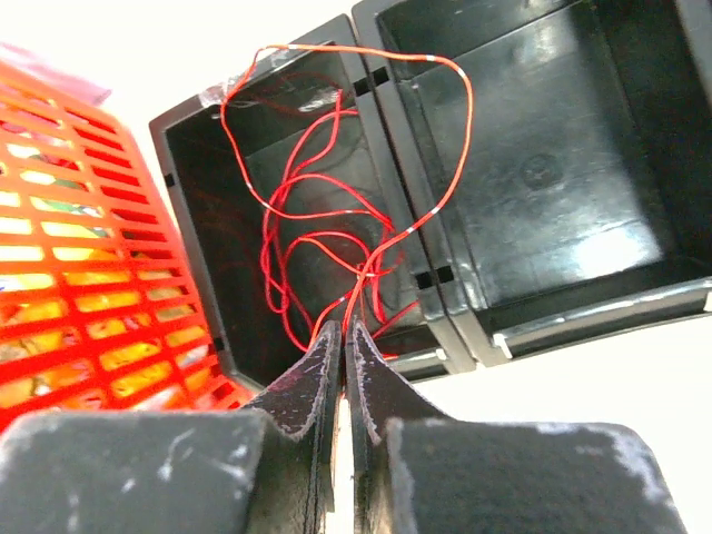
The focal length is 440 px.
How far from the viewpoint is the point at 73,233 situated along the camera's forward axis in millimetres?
230

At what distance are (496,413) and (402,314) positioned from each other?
81 mm

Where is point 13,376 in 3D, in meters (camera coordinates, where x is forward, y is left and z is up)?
(0.170, 0.135, -0.042)

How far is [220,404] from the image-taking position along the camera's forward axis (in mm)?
273

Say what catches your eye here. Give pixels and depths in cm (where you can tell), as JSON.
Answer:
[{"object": "black two-compartment box", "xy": [534, 167], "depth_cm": 23.8}, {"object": "red cables", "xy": [323, 215]}]

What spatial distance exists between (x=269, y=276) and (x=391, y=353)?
0.09 metres

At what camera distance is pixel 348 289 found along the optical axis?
27.6 cm

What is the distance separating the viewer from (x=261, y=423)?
3.4 cm

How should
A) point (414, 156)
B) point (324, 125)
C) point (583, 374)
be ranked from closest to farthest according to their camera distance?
point (414, 156) < point (583, 374) < point (324, 125)

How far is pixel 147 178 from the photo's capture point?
314mm

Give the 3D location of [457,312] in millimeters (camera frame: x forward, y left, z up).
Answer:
(183, -43, -17)

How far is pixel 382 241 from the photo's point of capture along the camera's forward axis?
26.5 centimetres

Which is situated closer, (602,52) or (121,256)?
(602,52)

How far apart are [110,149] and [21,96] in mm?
54

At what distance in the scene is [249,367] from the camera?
22.9cm

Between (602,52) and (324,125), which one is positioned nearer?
(602,52)

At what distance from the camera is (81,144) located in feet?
0.88

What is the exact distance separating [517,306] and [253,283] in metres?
0.15
